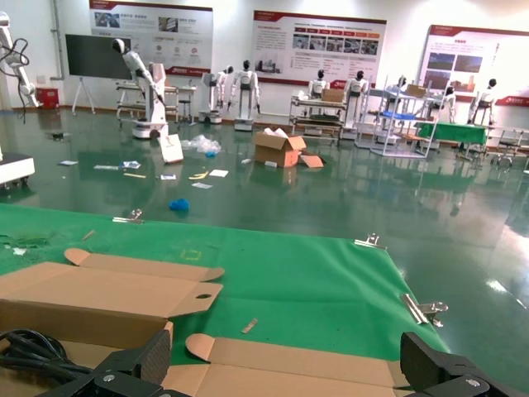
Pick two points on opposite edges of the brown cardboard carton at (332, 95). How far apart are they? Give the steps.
Actual size ≈ 38.1 cm
Endpoints: (322, 95), (343, 95)
Size in the image = 343 - 322 = 21 px
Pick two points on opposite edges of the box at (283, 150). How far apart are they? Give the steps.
Actual size ≈ 59.5 cm
Endpoints: (255, 148), (299, 152)
Size in the image = √((299 - 255)² + (152 - 148)²) = 44 px
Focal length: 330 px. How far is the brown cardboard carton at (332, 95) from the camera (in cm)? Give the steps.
Distance = focal length × actual size / size in the image = 330 × 38.1 / 21 = 598.7 cm
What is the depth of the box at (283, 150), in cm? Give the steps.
Distance = focal length × actual size / size in the image = 330 × 59.5 / 44 = 446.2 cm
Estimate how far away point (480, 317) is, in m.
1.77
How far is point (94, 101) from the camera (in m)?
6.72
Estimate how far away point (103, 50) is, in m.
6.29
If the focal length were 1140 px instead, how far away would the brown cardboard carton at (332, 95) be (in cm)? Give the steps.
Distance = focal length × actual size / size in the image = 1140 × 38.1 / 21 = 2068.3 cm
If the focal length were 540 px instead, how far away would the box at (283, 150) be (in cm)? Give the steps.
Distance = focal length × actual size / size in the image = 540 × 59.5 / 44 = 730.2 cm
